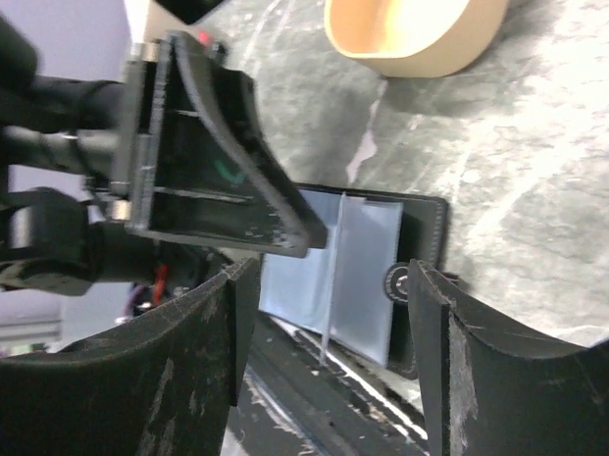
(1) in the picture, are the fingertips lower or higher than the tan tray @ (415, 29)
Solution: lower
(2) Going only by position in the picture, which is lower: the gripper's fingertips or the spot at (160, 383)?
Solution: the spot at (160, 383)
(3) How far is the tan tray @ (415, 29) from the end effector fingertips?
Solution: about 0.185 m
